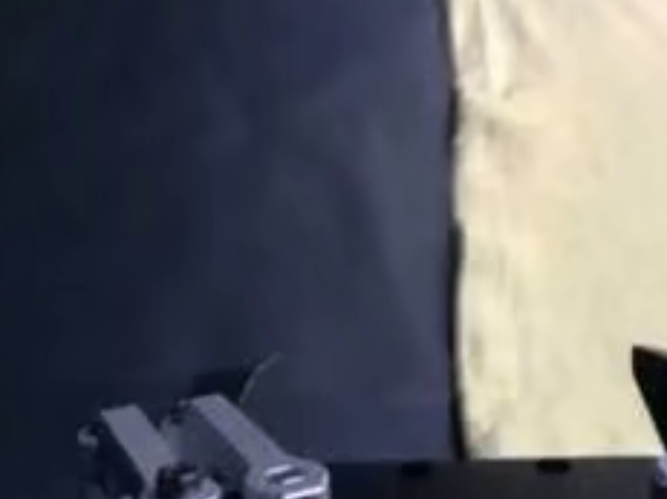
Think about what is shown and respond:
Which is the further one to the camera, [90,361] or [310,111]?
[310,111]

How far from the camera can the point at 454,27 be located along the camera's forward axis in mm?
421

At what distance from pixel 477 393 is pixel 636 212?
0.377 feet

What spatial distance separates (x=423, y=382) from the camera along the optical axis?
0.280 m

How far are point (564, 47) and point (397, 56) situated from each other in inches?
3.28

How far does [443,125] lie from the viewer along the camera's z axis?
0.369 metres

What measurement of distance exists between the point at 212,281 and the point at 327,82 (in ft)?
0.388

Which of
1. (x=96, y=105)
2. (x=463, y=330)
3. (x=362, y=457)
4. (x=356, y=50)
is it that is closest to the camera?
(x=362, y=457)

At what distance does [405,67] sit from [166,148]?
0.374ft

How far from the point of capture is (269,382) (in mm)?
271

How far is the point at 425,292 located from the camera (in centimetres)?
30.5

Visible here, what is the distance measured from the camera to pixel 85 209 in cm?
30.5

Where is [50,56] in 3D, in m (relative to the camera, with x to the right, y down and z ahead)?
(-0.105, -0.073, 0.360)

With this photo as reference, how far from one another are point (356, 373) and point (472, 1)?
9.06 inches

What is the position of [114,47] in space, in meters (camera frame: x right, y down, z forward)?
(-0.084, -0.079, 0.370)

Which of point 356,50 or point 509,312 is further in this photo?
point 356,50

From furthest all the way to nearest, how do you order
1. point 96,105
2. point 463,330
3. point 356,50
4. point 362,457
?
point 356,50 > point 96,105 > point 463,330 > point 362,457

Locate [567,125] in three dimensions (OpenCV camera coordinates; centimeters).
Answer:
(9.7, -5.1, 38.2)

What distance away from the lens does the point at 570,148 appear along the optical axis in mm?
371

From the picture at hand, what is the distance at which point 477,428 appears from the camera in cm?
27.2

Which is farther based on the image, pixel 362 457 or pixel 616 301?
pixel 616 301

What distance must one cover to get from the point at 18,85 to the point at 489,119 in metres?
0.178

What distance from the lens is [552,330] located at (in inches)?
11.94
